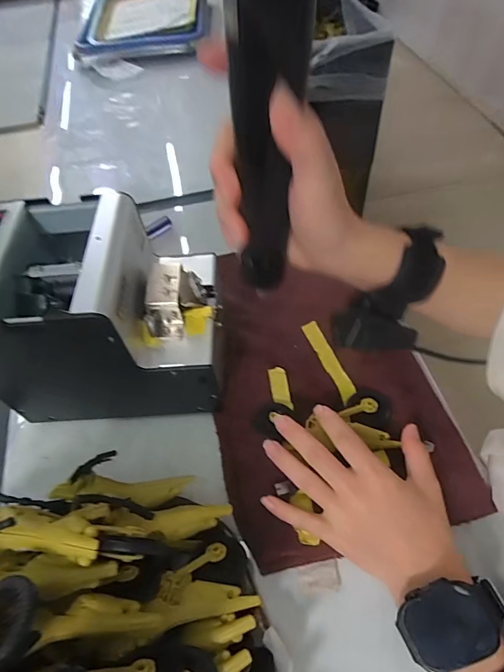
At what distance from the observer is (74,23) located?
105.6cm

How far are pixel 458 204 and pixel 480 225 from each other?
0.138 meters

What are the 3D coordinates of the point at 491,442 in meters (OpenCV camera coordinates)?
(0.200, 0.091, 0.325)

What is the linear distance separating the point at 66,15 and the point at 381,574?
1323 millimetres

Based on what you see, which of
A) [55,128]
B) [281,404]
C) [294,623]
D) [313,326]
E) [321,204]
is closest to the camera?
[321,204]

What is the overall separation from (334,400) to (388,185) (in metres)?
1.691

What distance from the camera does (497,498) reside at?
11.69 inches

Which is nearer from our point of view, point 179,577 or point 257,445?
point 179,577

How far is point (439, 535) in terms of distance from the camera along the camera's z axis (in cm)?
25.8

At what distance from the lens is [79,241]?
0.376 metres

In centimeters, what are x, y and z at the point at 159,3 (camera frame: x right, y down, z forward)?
(-18.9, -67.4, 93.7)

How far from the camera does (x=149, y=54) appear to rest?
825 mm

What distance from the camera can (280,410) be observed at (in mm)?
357

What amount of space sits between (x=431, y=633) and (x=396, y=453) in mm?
133

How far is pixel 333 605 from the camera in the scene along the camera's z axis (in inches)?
10.47

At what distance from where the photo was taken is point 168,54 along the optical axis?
2.730ft

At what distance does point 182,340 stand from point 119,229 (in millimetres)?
99

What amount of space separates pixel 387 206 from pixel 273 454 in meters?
1.754

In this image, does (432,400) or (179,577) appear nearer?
(179,577)

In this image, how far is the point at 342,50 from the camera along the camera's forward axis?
1.104m

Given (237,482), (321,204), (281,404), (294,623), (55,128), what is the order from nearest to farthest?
(321,204) < (294,623) < (237,482) < (281,404) < (55,128)

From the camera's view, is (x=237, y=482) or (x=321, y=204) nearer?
(x=321, y=204)

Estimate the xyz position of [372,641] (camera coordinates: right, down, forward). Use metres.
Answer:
(0.082, 0.210, 0.251)
